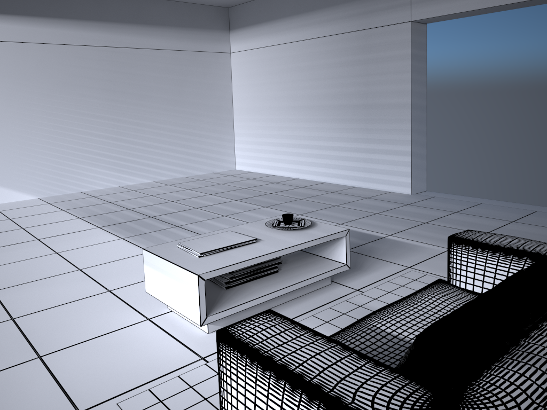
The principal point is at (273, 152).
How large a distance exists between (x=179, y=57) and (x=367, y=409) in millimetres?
7677

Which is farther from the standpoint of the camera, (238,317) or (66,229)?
(66,229)

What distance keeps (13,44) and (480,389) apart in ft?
23.2

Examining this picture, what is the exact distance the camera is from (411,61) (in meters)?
5.99

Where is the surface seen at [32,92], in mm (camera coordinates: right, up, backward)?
(-3434, 863, -6704)

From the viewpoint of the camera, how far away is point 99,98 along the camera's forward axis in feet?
24.0

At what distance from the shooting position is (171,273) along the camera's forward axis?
105 inches

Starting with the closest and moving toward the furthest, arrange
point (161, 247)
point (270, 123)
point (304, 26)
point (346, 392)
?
point (346, 392)
point (161, 247)
point (304, 26)
point (270, 123)

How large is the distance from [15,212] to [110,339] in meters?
4.08

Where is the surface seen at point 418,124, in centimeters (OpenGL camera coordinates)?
(190, 37, -618)

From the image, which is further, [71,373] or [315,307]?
[315,307]

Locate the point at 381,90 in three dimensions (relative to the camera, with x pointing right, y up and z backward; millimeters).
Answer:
(1464, 842, -6370)

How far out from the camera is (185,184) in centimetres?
754

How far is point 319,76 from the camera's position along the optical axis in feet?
23.7

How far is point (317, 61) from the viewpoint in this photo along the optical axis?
721 cm

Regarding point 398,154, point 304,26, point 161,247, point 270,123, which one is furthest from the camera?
point 270,123

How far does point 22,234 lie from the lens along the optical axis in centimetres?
485

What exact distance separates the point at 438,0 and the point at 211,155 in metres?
4.79

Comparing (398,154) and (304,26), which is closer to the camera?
(398,154)

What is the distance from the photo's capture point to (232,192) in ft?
22.2

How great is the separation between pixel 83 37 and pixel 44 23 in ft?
1.86

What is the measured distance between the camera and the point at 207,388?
2.10m

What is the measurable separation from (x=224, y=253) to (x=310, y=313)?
2.06 ft
